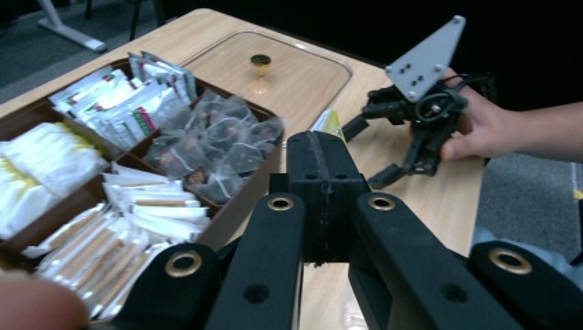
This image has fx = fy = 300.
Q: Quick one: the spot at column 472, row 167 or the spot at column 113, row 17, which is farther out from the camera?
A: The spot at column 113, row 17
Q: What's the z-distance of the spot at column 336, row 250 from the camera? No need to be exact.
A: 9 cm
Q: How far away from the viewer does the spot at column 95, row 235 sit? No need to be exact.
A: 24 cm
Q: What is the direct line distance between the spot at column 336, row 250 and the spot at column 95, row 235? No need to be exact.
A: 23 cm
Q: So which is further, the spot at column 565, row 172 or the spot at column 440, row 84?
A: The spot at column 565, row 172
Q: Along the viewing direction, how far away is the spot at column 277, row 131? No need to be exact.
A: 32 cm
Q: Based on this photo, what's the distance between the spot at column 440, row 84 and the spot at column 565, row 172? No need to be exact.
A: 145 cm
